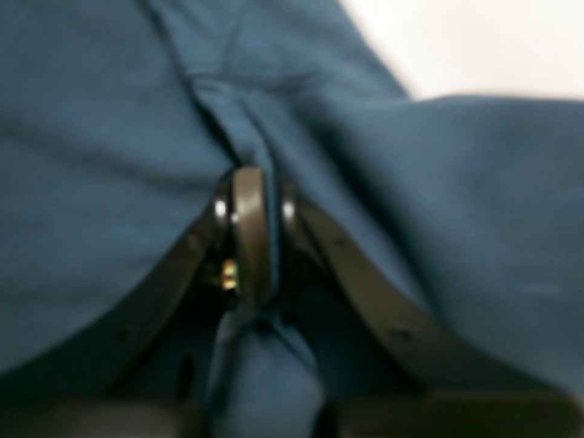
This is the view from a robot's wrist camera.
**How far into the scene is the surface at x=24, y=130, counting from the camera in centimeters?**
12.4 centimeters

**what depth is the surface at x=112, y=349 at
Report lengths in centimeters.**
5.1 centimeters

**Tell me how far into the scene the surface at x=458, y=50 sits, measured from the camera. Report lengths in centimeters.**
14.1 centimeters

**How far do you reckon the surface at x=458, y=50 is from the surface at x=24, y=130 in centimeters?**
17.8 centimeters

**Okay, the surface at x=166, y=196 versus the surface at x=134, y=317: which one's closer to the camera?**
the surface at x=134, y=317

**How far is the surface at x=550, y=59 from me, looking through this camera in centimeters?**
14.5 centimeters

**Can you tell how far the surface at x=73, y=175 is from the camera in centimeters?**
12.7 centimeters

